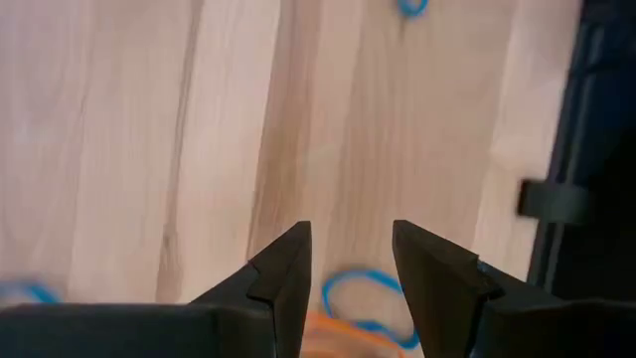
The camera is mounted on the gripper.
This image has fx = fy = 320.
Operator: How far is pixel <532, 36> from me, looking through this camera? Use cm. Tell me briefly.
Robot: It's roughly 20.0cm from the lens.
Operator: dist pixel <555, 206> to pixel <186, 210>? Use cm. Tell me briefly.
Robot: Just about 22.5cm.
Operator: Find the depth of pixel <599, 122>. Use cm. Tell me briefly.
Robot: Maybe 21.1cm.
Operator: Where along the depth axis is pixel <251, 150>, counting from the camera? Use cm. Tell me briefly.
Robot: Somewhere near 18.2cm.
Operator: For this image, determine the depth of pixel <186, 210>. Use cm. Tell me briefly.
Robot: The camera is 18.0cm from pixel <186, 210>.
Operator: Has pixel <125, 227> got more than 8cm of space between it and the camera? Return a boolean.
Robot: True
